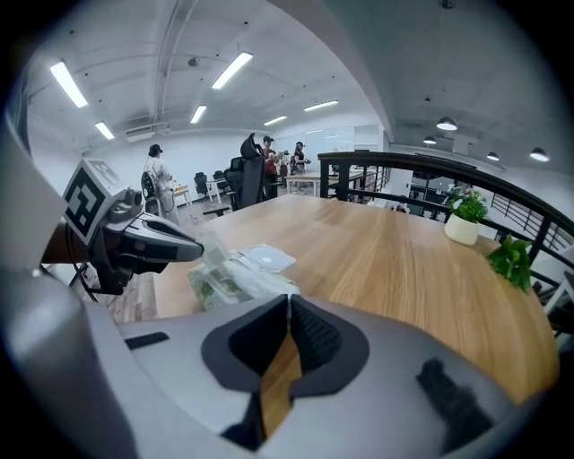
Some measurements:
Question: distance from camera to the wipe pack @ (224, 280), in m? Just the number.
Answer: 0.155

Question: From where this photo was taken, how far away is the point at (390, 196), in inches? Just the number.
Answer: 27.6

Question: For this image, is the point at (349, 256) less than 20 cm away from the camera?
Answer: No.

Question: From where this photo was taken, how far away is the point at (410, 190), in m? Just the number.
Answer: 4.918

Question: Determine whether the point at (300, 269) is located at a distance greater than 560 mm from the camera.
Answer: No.

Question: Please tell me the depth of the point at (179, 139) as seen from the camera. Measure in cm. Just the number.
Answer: 349.4

